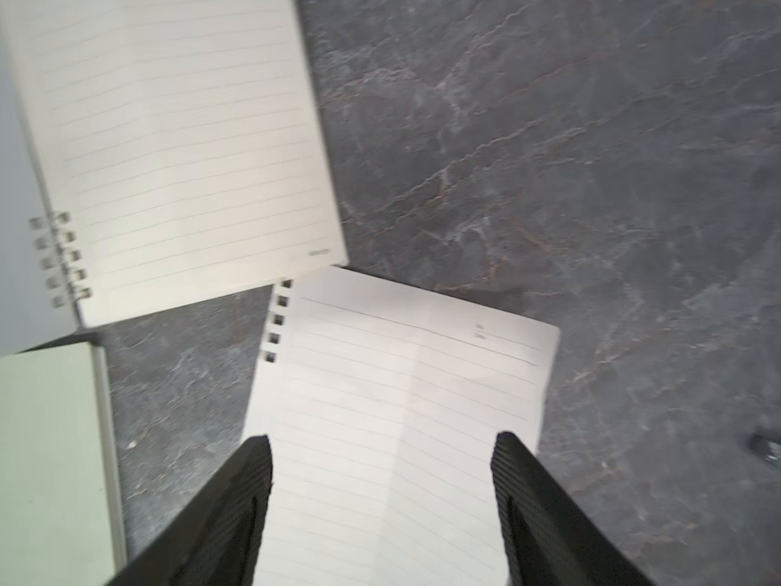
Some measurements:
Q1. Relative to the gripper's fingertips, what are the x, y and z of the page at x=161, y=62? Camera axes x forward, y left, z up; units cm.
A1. (10.2, 12.6, 16.2)

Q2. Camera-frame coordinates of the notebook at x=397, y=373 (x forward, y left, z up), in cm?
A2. (18.4, -0.9, -5.2)

